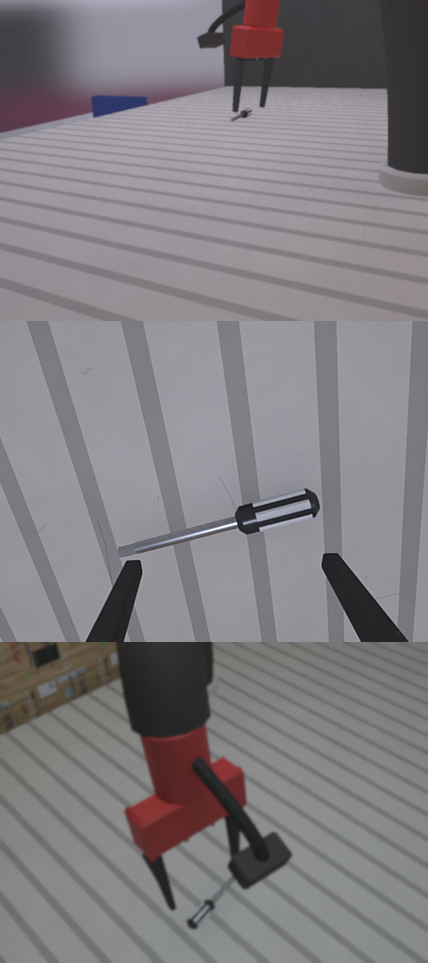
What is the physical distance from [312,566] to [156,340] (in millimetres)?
143

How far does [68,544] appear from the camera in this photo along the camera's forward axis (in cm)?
15.8

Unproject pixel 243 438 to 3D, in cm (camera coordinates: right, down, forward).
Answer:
(1.5, -2.1, 13.9)

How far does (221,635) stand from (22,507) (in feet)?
0.458

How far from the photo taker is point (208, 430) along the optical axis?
13.8 centimetres

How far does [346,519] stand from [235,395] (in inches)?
3.48

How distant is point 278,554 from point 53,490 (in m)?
0.128

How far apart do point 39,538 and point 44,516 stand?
0.014 meters

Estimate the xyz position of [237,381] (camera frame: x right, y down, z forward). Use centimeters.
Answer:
(1.1, -4.7, 13.1)

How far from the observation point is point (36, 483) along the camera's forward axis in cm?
14.8

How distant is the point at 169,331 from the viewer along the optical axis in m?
0.126

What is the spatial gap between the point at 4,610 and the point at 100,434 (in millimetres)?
133

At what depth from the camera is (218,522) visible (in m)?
0.142

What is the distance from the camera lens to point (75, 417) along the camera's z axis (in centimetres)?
13.7

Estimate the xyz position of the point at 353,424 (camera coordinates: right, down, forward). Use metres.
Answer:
(0.068, -0.028, 0.136)

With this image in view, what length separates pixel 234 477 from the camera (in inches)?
5.69

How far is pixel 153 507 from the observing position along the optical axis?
150 mm

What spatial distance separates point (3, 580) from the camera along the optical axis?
0.543ft
